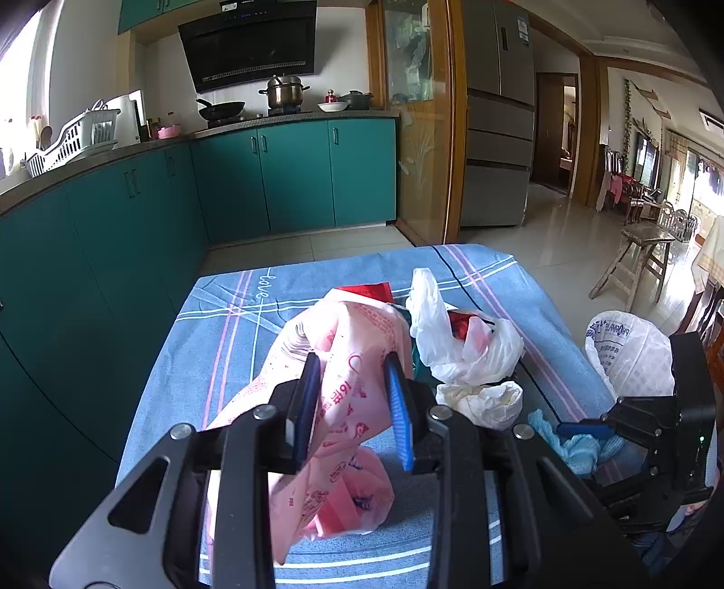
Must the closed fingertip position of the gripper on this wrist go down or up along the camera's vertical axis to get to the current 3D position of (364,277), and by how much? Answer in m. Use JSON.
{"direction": "up", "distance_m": 0.057}

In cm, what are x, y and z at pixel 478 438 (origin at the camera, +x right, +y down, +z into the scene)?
(3.6, 4.1, 6.5)

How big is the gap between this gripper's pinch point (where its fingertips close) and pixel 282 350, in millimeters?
36

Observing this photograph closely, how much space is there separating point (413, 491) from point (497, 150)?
78.85 inches

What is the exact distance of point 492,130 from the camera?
56.80 inches

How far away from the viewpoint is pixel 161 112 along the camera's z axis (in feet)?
4.68

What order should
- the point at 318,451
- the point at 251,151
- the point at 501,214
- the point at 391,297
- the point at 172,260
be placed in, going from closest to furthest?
1. the point at 318,451
2. the point at 391,297
3. the point at 172,260
4. the point at 251,151
5. the point at 501,214

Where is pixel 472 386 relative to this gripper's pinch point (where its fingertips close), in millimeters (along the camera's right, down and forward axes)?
(94, 38, 61)

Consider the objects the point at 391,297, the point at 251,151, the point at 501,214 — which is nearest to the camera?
the point at 391,297

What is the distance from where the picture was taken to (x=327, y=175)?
161.6 centimetres

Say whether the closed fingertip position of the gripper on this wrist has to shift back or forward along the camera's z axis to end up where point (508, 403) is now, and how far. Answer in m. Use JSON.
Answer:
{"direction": "forward", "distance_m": 0.033}

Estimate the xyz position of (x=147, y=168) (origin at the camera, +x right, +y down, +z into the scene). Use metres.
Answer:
(-0.837, -0.506, 0.832)

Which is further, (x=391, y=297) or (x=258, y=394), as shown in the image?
(x=391, y=297)

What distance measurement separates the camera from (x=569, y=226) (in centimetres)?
202.9

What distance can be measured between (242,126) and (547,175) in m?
4.86

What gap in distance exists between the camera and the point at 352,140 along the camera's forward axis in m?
1.52

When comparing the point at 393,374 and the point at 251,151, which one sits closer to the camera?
the point at 393,374

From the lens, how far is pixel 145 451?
176mm

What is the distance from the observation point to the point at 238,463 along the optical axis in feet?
0.18

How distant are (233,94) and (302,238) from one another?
125.7 centimetres

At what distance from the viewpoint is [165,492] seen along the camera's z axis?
0.133ft

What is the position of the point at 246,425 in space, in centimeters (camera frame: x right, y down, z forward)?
(-3.0, 3.8, 6.9)

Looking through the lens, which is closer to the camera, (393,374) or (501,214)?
(393,374)

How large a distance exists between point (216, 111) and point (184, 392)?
1.78 metres

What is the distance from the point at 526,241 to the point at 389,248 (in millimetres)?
1052

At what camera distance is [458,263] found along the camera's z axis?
0.42 metres

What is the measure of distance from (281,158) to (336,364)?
5.470 ft
